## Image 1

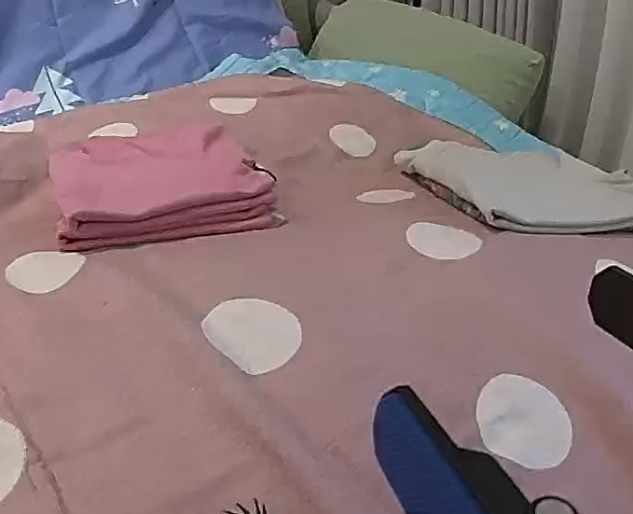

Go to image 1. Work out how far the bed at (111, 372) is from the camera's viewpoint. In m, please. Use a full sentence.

Seen from the camera, the bed at (111, 372) lies at a depth of 0.340 m.

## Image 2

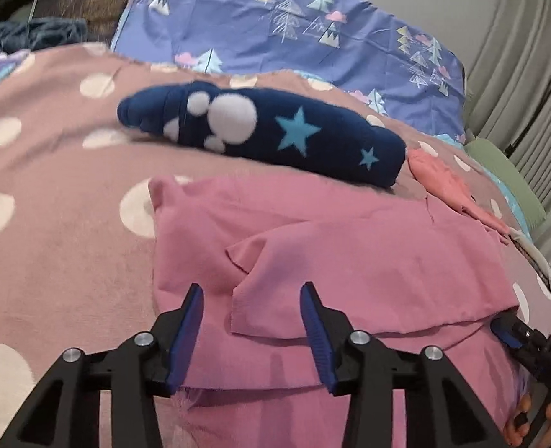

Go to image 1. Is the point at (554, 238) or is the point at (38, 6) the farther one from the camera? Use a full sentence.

For the point at (554, 238) versus the point at (38, 6), the deeper object is the point at (38, 6).

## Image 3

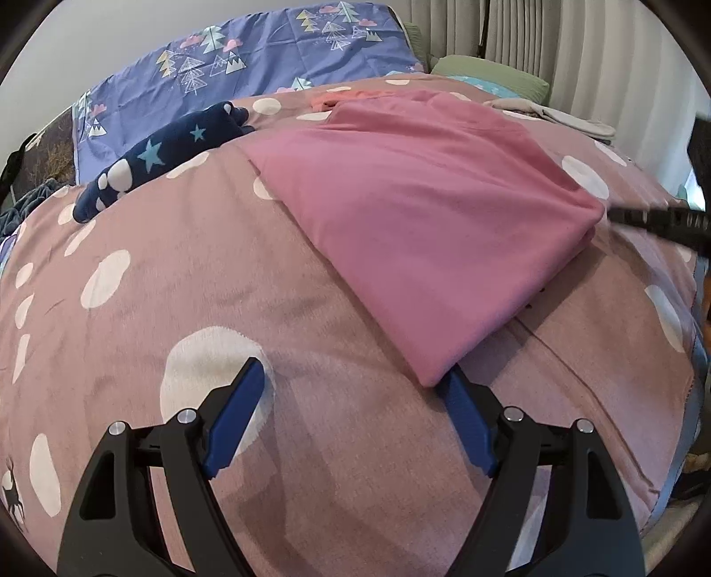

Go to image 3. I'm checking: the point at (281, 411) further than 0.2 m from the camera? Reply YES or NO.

NO

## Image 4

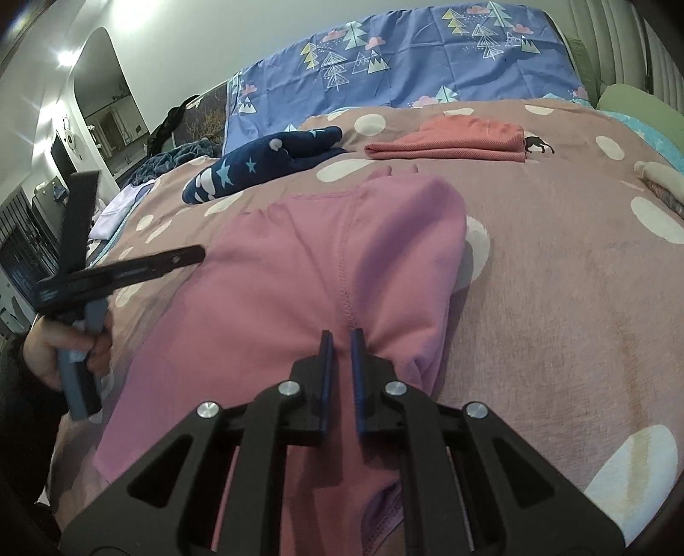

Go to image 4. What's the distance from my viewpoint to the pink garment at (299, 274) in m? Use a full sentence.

The camera is separated from the pink garment at (299, 274) by 0.153 m.

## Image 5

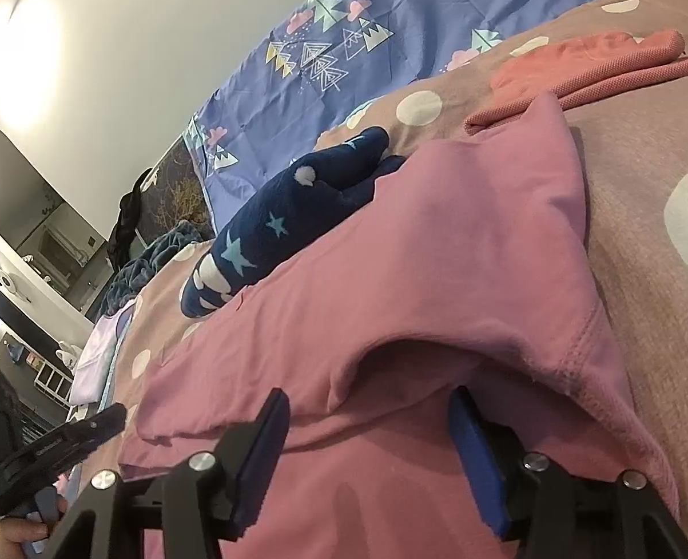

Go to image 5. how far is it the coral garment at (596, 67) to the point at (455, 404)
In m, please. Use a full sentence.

The actual distance between the coral garment at (596, 67) and the point at (455, 404) is close to 0.239 m.

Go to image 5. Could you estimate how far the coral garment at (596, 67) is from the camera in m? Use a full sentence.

The camera sees the coral garment at (596, 67) at a depth of 0.161 m.

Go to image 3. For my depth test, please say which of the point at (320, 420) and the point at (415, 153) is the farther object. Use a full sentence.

Of the point at (320, 420) and the point at (415, 153), the more remote from the camera is the point at (415, 153).

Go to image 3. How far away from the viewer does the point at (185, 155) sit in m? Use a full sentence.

Looking through the camera, the point at (185, 155) is about 0.342 m away.

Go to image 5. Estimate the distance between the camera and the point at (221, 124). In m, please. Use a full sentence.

The scene depth at the point at (221, 124) is 1.026 m.

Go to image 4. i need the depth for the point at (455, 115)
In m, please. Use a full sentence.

Measured from the camera, the point at (455, 115) is 0.422 m away.

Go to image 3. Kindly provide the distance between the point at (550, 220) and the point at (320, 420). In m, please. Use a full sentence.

The Euclidean distance from the point at (550, 220) to the point at (320, 420) measures 0.177 m.

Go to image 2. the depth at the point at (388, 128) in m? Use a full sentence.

The point at (388, 128) appears at a camera distance of 0.557 m.

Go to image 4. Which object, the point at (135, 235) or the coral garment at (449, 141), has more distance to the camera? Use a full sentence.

Measured from the camera, the farther of the point at (135, 235) and the coral garment at (449, 141) is the point at (135, 235).

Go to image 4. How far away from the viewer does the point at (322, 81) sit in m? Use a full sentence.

The point at (322, 81) lies at roughly 0.824 m from the camera.

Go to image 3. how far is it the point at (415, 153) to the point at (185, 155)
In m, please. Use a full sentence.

The straight-line distance between the point at (415, 153) and the point at (185, 155) is 0.372 m.

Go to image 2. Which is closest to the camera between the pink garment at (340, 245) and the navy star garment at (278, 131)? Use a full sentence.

The pink garment at (340, 245) and the navy star garment at (278, 131) differ in depth, and the closer of them is the pink garment.

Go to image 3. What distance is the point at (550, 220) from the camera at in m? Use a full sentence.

The distance from the camera to the point at (550, 220) is 0.139 m.

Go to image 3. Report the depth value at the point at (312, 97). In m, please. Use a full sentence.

From the lens, the point at (312, 97) is about 0.572 m away.

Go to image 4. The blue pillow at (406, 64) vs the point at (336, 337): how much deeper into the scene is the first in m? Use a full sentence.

The offset in depth of the blue pillow at (406, 64) relative to the point at (336, 337) is 0.583 m.

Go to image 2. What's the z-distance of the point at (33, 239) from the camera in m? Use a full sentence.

The distance between the lens and the point at (33, 239) is 0.134 m.

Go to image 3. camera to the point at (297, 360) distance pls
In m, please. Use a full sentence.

The distance between the camera and the point at (297, 360) comes out to 0.121 m.

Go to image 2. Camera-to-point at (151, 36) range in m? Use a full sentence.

By my estimate, the point at (151, 36) is 0.562 m from the camera.

